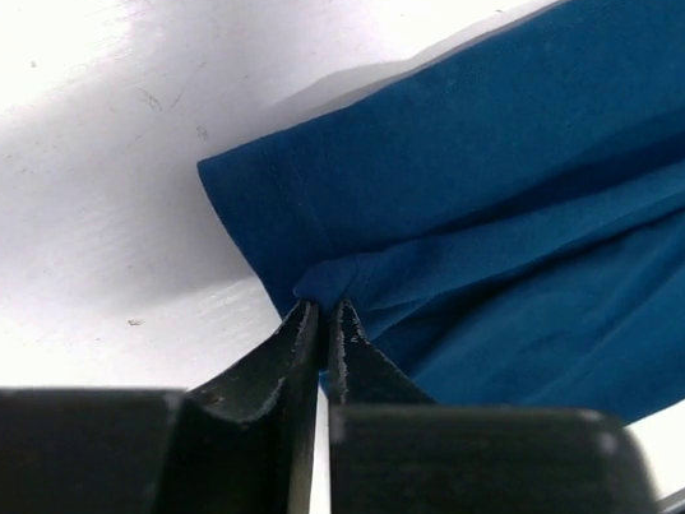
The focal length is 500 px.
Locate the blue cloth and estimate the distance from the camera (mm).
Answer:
(515,195), 171 mm

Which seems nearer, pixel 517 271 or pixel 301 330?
pixel 301 330

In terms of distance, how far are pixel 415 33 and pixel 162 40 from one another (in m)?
0.068

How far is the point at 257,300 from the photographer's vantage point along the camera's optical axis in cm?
16.9

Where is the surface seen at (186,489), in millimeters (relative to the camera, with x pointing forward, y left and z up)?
(37, 12, -17)

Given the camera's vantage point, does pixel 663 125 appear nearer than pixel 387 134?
No

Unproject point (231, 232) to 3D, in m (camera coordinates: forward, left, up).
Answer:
(0.150, 0.033, 0.007)

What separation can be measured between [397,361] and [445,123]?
3.52 inches

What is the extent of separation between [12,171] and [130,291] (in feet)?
0.152

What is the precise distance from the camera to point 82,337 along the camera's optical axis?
158 mm

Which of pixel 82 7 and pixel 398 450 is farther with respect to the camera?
pixel 82 7

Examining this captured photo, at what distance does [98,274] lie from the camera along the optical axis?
0.149 metres

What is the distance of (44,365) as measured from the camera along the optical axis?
15.9 centimetres

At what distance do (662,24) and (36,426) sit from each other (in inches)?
7.58

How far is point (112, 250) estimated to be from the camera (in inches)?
5.77

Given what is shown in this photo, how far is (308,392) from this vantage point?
0.087 meters

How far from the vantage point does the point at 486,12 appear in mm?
141

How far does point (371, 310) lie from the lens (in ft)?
0.564
